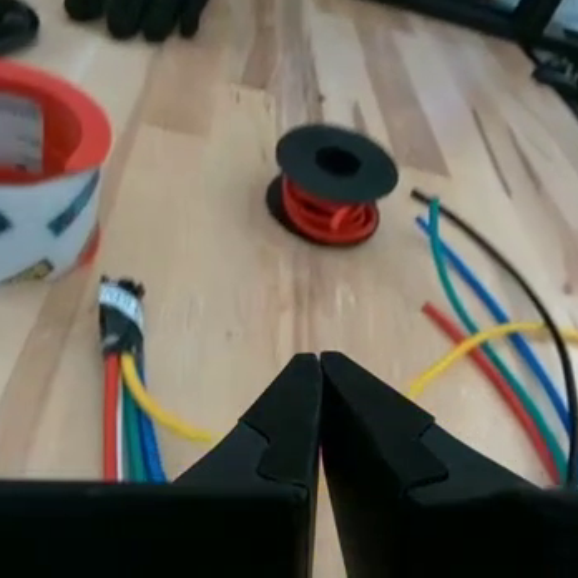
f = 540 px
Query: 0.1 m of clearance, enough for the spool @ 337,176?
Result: yes
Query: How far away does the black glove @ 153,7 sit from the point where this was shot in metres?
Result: approximately 0.416 m
